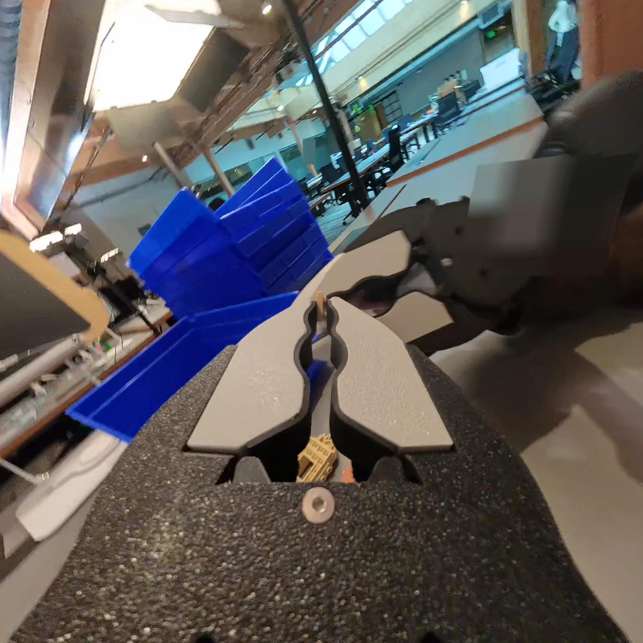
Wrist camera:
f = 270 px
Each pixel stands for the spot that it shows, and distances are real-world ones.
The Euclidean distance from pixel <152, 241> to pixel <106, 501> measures 47 cm.
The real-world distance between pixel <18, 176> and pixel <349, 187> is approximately 459 cm.
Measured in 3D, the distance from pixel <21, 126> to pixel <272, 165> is 435 cm.
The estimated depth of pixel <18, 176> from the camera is 372 cm.
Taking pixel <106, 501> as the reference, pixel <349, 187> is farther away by 377 cm.
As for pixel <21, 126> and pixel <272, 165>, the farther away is pixel <21, 126>.
